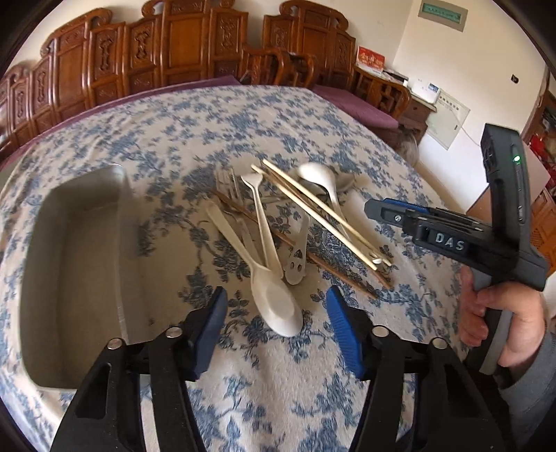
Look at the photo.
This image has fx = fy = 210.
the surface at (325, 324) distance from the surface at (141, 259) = 17.8 cm
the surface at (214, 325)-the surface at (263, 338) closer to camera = the surface at (214, 325)
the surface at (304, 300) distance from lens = 18.0 cm
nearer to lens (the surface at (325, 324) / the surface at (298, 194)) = the surface at (325, 324)
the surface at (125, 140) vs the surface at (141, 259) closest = the surface at (141, 259)
